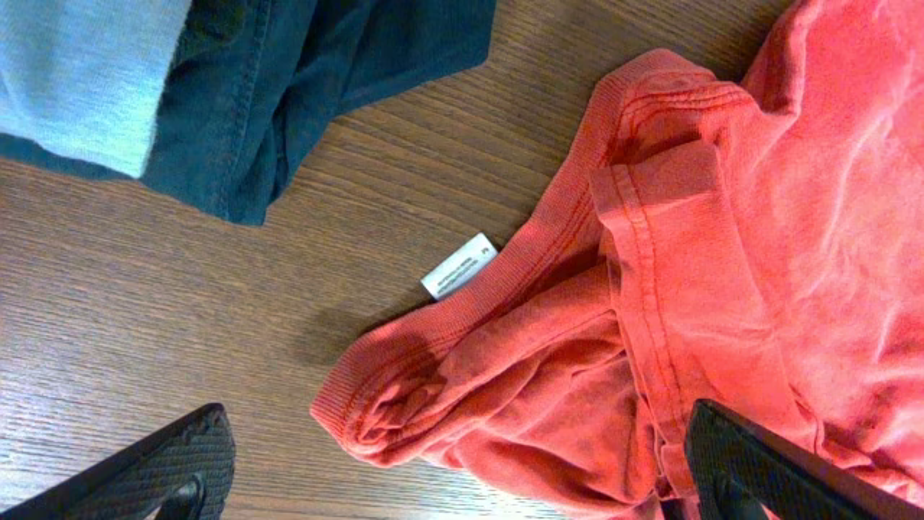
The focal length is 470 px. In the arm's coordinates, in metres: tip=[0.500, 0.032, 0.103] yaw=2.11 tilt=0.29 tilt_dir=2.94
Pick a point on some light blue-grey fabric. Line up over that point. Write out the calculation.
Light blue-grey fabric: pixel (84, 48)
Going straight down, the gripper lands at: (412, 279)
Offset right in the picture ≈ -0.075 m
Offset up in the picture ≈ 0.076 m
Picture right, in the arm's axes = (cos(yaw), sin(yaw)) = (cos(2.11), sin(2.11)) = (-0.513, 0.858)
Picture up, in the arm's axes = (-sin(yaw), cos(yaw)) = (-0.858, -0.513)
Move = offset right × picture right + offset up × picture up = -0.075 × (-0.513, 0.858) + 0.076 × (-0.858, -0.513) = (-0.027, -0.103) m
Target = tip + move = (0.500, 0.032) + (-0.027, -0.103) = (0.473, -0.071) m
Distance to move = √((-0.027)² + (-0.103)²) = 0.106 m
Lined up to begin with (within 0.02 m)? 0.106 ≥ 0.02, so no
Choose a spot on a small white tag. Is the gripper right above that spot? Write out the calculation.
Small white tag: pixel (477, 253)
Going straight down, the gripper lands at: (412, 279)
Offset right in the picture ≈ 0.027 m
Offset up in the picture ≈ 0.010 m
Picture right, in the arm's axes = (cos(yaw), sin(yaw)) = (cos(2.11), sin(2.11)) = (-0.513, 0.858)
Picture up, in the arm's axes = (-sin(yaw), cos(yaw)) = (-0.858, -0.513)
Move = offset right × picture right + offset up × picture up = 0.027 × (-0.513, 0.858) + 0.010 × (-0.858, -0.513) = (-0.022, 0.018) m
Target = tip + move = (0.500, 0.032) + (-0.022, 0.018) = (0.478, 0.050) m
Distance to move = √((-0.022)² + 0.018²) = 0.028 m
Lined up (within 0.02 m)? 0.028 ≥ 0.02, so no
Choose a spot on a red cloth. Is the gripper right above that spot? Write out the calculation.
Red cloth: pixel (708, 272)
Going straight down, the gripper lands at: (412, 279)
Offset right in the picture ≈ 0.104 m
Offset up in the picture ≈ 0.011 m
Picture right, in the arm's axes = (cos(yaw), sin(yaw)) = (cos(2.11), sin(2.11)) = (-0.513, 0.858)
Picture up, in the arm's axes = (-sin(yaw), cos(yaw)) = (-0.858, -0.513)
Move = offset right × picture right + offset up × picture up = 0.104 × (-0.513, 0.858) + 0.011 × (-0.858, -0.513) = (-0.063, 0.084) m
Target = tip + move = (0.500, 0.032) + (-0.063, 0.084) = (0.437, 0.116) m
Distance to move = √((-0.063)² + 0.084²) = 0.105 m
Lined up (within 0.02 m)? 0.105 ≥ 0.02, so no
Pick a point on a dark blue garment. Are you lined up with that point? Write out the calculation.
Dark blue garment: pixel (319, 57)
Going straight down, the gripper lands at: (412, 279)
Offset right in the picture ≈ -0.030 m
Offset up in the picture ≈ 0.082 m
Picture right, in the arm's axes = (cos(yaw), sin(yaw)) = (cos(2.11), sin(2.11)) = (-0.513, 0.858)
Picture up, in the arm's axes = (-sin(yaw), cos(yaw)) = (-0.858, -0.513)
Move = offset right × picture right + offset up × picture up = -0.030 × (-0.513, 0.858) + 0.082 × (-0.858, -0.513) = (-0.055, -0.068) m
Target = tip + move = (0.500, 0.032) + (-0.055, -0.068) = (0.445, -0.036) m
Distance to move = √((-0.055)² + (-0.068)²) = 0.087 m
Lined up (within 0.02 m)? 0.087 ≥ 0.02, so no
